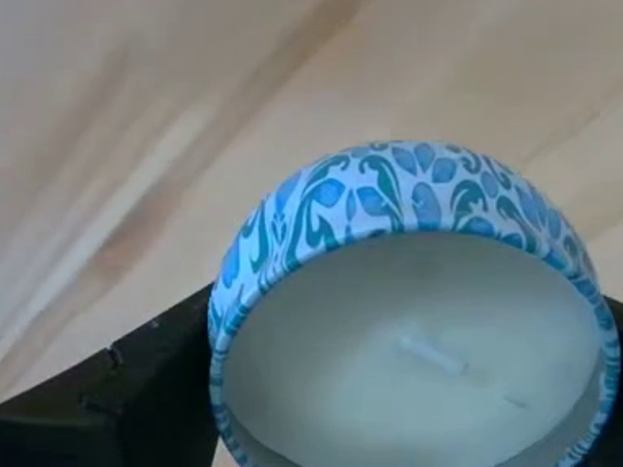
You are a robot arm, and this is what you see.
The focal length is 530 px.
How far does the blue-patterned candle tin at [412, 319] lie from the point of view of this shot? (Unit: centimetres)
Answer: 8.6 centimetres
From the viewpoint of this shot, is pixel [95, 20] under 10 centimetres away?
Answer: nope
How far off is pixel [95, 20] from the blue-patterned candle tin at [412, 319]? (Unit: centimetres)
Answer: 15.0 centimetres
Compute the depth of pixel [412, 102] in camera coordinates. (Unit: centimetres)
Answer: 17.8 centimetres
Along the viewing direction, how far away is pixel [282, 309]? (Unit: centimetres)
Answer: 8.3 centimetres
Tell me how far into the scene pixel [504, 95] sits, measured from the camera. (Unit: centimetres)
Answer: 17.3 centimetres
Would you say pixel [76, 61] or pixel [339, 299] is farther from the camera?
Answer: pixel [76, 61]
